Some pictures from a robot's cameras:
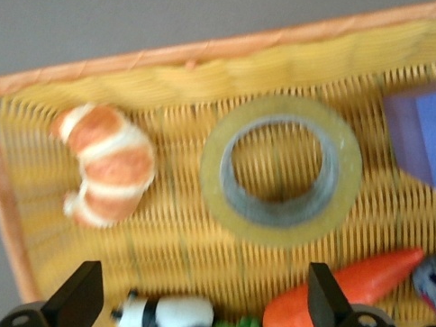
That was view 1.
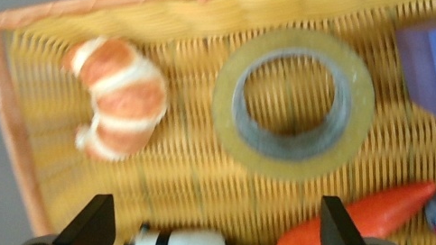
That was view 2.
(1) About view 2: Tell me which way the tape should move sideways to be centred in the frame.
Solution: left
